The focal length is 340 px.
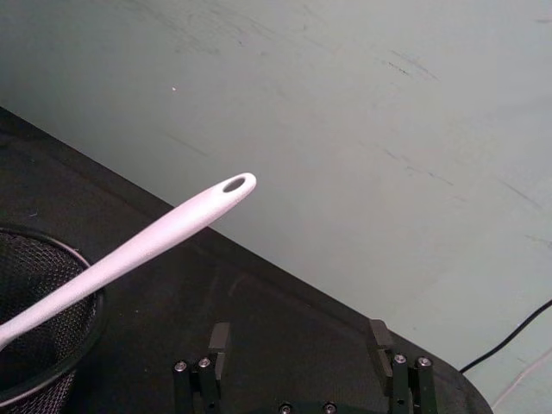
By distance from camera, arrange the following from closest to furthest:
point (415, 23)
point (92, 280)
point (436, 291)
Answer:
1. point (92, 280)
2. point (415, 23)
3. point (436, 291)

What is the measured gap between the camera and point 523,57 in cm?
53.2

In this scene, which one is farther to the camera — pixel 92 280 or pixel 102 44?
pixel 102 44

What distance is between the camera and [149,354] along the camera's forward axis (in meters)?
0.26

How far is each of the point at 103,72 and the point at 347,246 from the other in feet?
2.00

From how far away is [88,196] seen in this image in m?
0.35

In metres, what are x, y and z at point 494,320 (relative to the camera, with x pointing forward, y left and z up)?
(0.715, -0.466, -0.240)

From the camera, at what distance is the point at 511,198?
0.62 m

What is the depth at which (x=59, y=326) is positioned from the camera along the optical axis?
17.8cm

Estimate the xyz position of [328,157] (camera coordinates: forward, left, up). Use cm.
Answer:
(65.3, -10.1, 9.6)

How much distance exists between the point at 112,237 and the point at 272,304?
6.71 inches

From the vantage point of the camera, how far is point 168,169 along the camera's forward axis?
72.9 cm

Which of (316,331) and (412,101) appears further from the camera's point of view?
(412,101)

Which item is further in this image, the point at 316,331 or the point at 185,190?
the point at 185,190

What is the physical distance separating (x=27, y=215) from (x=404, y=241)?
24.50 inches

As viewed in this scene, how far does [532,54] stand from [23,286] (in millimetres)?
699

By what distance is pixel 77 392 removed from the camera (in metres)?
0.22

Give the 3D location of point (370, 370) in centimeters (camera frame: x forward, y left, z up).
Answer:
(34.3, -9.7, -16.6)

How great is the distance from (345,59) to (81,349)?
58.5 cm

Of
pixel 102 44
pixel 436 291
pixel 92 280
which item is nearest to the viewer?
pixel 92 280

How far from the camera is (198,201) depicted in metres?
0.15

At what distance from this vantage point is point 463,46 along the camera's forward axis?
541 mm

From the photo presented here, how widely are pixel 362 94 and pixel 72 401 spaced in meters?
0.58
